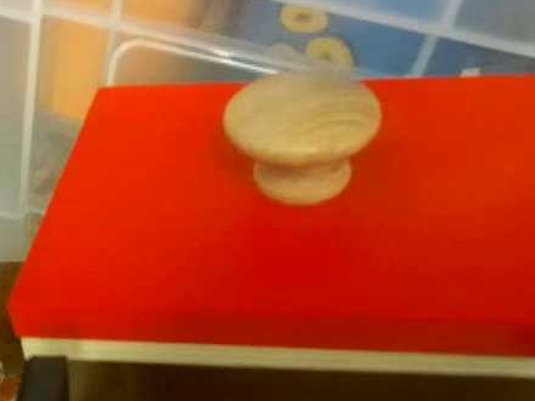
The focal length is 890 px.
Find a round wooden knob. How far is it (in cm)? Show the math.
Location: (304, 115)
Edge pixels: (255, 162), (370, 93)
Size in pixels = √((370 − 255)² + (162 − 93)²) = 134 px
Real size ≈ 2.7 cm
Depth = focal length × real size / size in pixels = 890 × 2.7 / 134 = 17.9 cm
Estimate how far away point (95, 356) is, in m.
0.171
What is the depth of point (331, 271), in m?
0.166
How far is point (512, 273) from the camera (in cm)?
16.3
